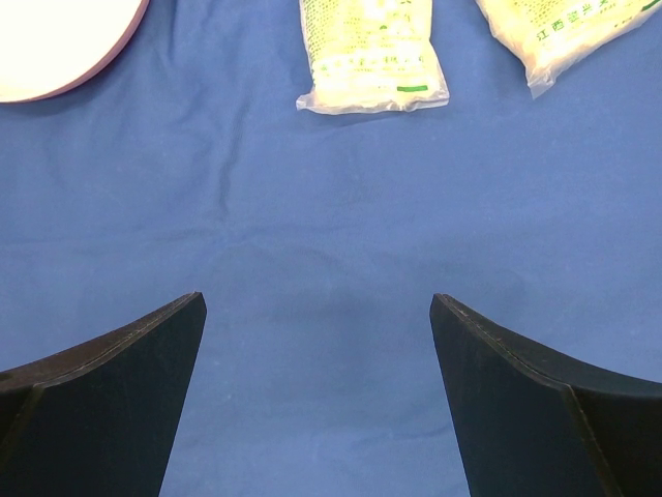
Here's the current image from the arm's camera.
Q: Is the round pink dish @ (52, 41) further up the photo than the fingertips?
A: yes
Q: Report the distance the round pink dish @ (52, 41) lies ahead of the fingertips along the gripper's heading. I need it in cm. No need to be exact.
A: 20 cm
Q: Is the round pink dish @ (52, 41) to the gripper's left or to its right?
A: left
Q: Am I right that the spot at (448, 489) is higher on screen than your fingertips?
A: no
